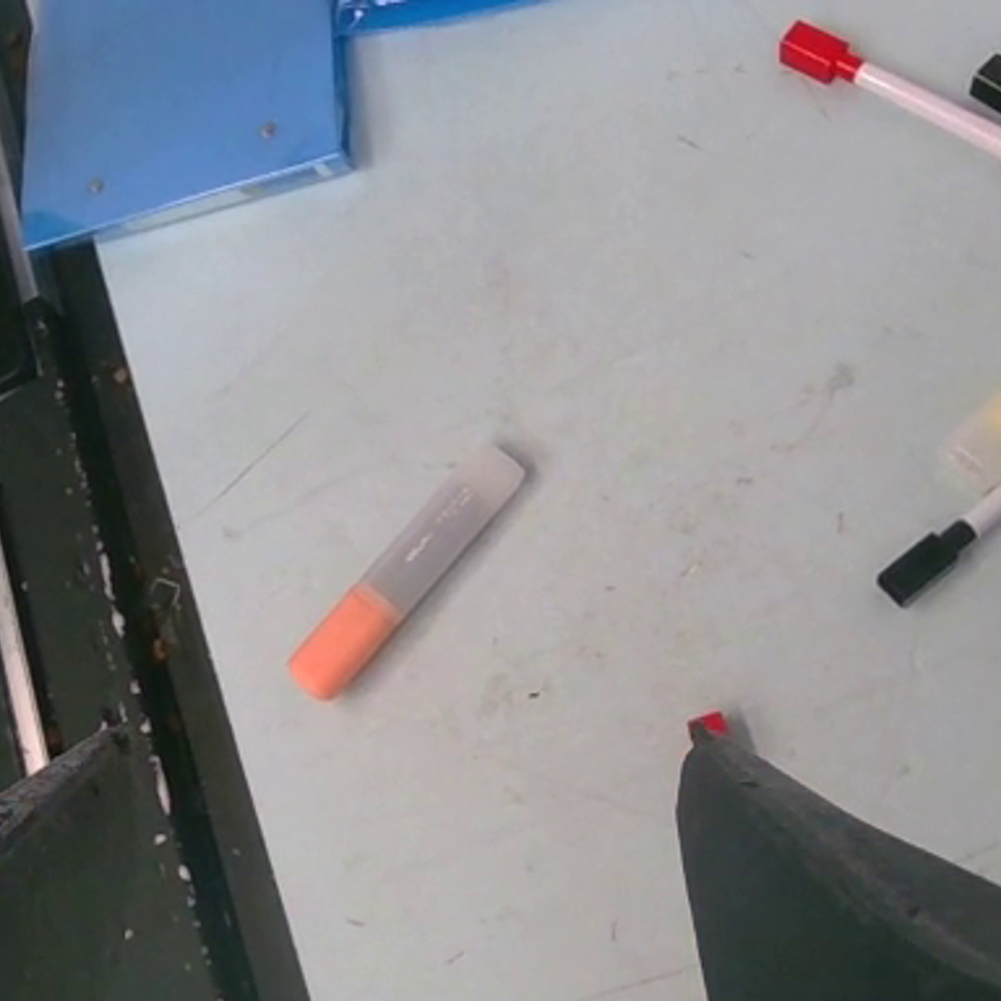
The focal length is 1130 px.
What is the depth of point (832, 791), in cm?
37.7
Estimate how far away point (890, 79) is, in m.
0.427
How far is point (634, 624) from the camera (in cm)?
41.2
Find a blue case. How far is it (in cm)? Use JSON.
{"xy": [186, 89], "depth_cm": 52.5}
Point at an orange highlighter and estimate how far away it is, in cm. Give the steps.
Position in the image: (478, 493)
Opposite edges: (303, 689), (508, 456)
Size in pixels = √((508 − 303)² + (689 − 456)²) = 310 px
Real size ≈ 11.9 cm
Distance = focal length × real size / size in pixels = 1130 × 11.9 / 310 = 43.4 cm
